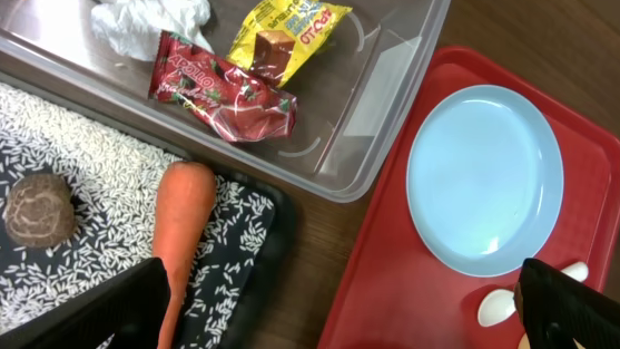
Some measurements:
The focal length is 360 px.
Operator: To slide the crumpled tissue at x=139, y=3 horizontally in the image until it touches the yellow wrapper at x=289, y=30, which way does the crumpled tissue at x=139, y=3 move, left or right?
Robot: right
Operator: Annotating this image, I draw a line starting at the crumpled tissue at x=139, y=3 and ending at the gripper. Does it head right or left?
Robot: right
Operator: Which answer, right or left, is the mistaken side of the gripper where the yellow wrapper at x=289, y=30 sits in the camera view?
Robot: right
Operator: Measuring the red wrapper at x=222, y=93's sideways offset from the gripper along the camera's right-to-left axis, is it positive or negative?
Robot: positive
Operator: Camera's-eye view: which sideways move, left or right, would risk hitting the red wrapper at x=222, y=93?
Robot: left
